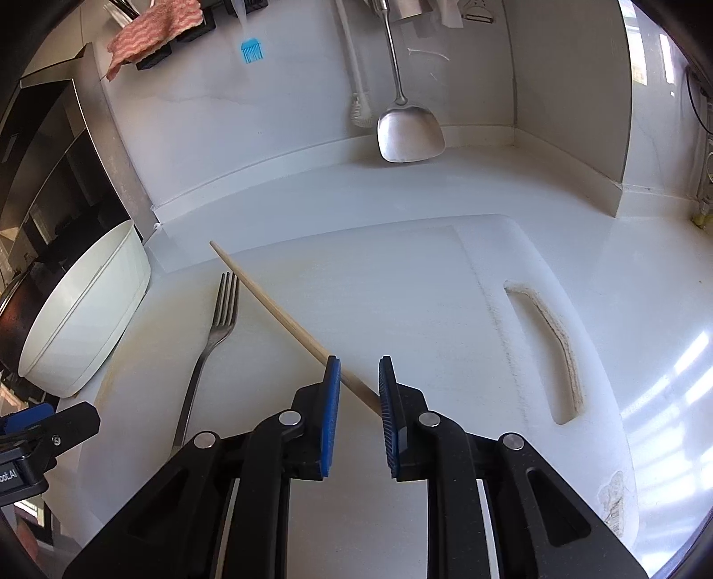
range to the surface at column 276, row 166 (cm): 42.5
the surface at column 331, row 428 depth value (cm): 8.1
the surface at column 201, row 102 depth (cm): 32.2
